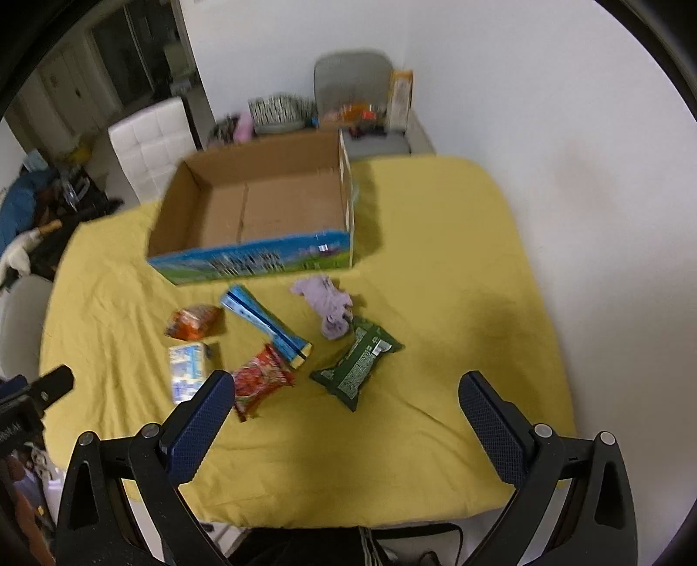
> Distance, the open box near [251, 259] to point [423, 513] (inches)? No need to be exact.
roughly 21 inches
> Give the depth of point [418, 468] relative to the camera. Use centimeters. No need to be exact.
roughly 37 centimeters
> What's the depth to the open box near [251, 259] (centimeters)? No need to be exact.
roughly 43 centimeters
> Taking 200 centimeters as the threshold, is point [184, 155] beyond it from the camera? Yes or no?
no
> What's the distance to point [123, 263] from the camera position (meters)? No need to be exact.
roughly 0.52 meters
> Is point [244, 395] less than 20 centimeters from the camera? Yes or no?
no
